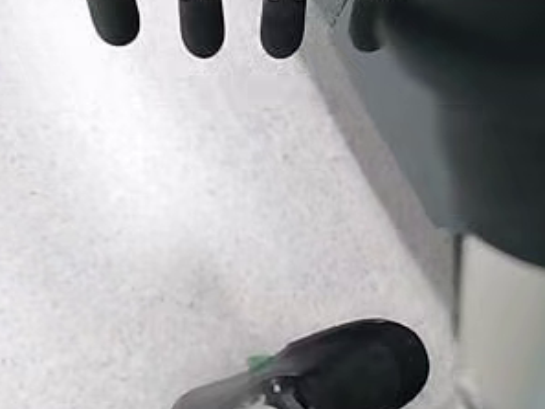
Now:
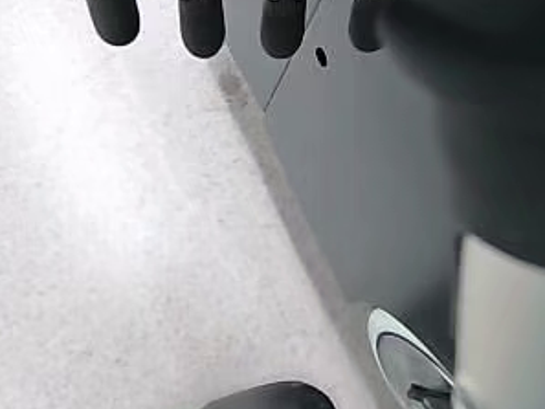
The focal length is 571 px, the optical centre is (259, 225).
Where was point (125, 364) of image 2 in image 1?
[199, 308]
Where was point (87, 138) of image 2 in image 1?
[138, 77]
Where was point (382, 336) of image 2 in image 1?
hidden
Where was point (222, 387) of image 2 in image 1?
[302, 328]
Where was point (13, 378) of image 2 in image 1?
[87, 328]
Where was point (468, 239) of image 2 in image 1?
on the gripper
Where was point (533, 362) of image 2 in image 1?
on the gripper
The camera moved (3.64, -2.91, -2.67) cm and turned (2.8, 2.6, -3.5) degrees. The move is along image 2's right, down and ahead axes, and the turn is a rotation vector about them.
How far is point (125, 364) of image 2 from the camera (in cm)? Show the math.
Match in image 1: (199, 308)
Lens distortion: small
Corrected for the turn = (199, 308) rotated by (-2.8, -2.6, 3.5) degrees = (166, 333)
Disparity in x = 166 - 125 = 41 px
Pixels from centre = 166 - 259 = -93 px
Depth = (focal length * move right - pixels from centre * move ahead) / disparity = (571 * 3.64 - (-93) * (-2.67)) / 41 = (2078.44 - 248.31) / 41 = 1830.13 / 41 = 44.6 cm
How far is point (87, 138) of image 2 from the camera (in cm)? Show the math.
Match in image 1: (138, 77)
Lens distortion: small
Corrected for the turn = (138, 77) rotated by (-2.8, -2.6, 3.5) degrees = (121, 97)
Disparity in y = 97 - 138 = -41 px
Pixels from centre = 97 - 225 = -128 px
Depth = (focal length * move down - pixels from centre * move ahead) / disparity = (571 * (-2.91) - (-128) * (-2.67)) / (-41) = (-1661.61 - 341.76) / (-41) = -2003.37 / (-41) = 48.9 cm
